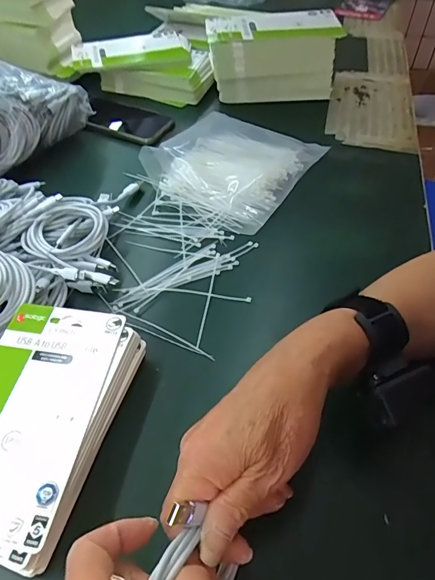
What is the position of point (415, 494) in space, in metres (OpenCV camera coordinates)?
(0.153, 0.159, 0.322)

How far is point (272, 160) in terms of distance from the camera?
0.542 metres

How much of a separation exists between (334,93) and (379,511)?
0.584 meters

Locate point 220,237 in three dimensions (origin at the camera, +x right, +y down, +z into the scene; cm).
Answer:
(0.4, -6.0, 47.6)

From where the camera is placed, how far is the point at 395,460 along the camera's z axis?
0.331m

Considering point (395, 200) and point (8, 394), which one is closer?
point (8, 394)

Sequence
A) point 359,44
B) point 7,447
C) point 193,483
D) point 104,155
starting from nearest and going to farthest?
point 193,483, point 7,447, point 104,155, point 359,44

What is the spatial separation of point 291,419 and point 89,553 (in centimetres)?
12.9

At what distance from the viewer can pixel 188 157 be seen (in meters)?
0.524

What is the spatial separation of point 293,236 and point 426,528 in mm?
306

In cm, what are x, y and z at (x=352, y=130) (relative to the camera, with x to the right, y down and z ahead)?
(19.5, -23.0, 60.0)

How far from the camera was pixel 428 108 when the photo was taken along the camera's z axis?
3.906 feet

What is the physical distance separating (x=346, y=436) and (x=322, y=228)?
0.250 meters

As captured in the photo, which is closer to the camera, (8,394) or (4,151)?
(8,394)

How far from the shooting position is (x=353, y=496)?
0.331 m

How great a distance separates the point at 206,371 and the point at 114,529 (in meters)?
0.166

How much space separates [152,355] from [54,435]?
0.112m

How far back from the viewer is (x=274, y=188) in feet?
1.667

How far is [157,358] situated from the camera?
38.3 cm

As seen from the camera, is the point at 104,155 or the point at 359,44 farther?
the point at 359,44

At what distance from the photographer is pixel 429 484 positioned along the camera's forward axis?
32.0 centimetres

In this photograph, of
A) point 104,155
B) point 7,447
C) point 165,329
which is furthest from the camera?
point 104,155

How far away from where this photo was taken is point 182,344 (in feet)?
1.285
